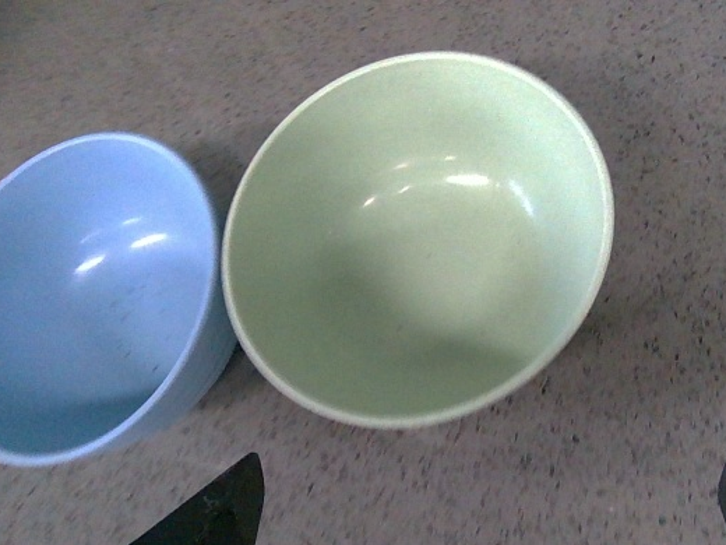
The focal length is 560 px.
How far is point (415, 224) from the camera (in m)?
0.236
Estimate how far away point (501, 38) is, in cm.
25.6
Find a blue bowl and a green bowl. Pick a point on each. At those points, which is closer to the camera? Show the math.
Blue bowl: at (110, 334), depth ~ 26.3 cm
Green bowl: at (418, 236), depth ~ 23.6 cm
Depths: 23.6 < 26.3
Closer to the camera: green bowl
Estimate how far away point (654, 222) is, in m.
0.219
